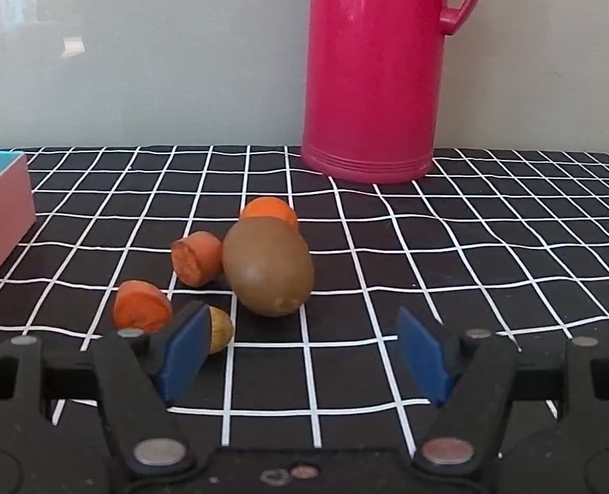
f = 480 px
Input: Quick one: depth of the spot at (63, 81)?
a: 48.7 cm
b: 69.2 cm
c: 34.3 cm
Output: a
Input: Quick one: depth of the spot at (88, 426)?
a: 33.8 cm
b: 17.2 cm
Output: b
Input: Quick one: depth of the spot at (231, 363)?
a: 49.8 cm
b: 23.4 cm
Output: b
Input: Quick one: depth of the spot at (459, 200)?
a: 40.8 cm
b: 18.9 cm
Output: a
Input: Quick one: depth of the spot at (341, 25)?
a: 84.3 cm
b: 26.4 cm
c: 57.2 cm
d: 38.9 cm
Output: d
